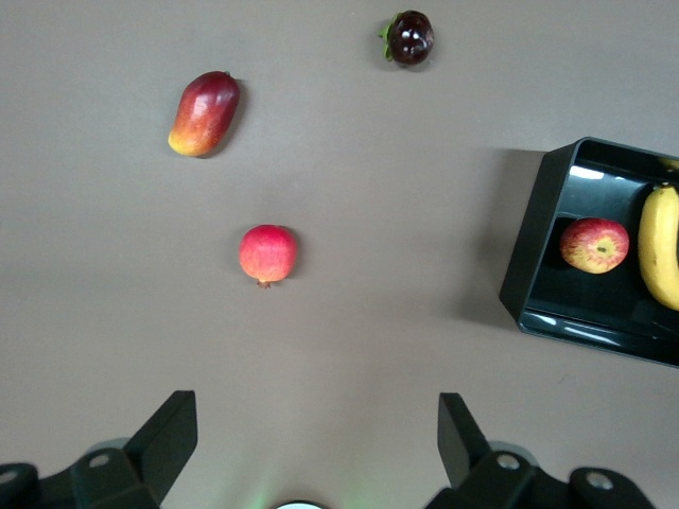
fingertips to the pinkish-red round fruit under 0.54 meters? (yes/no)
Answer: Yes
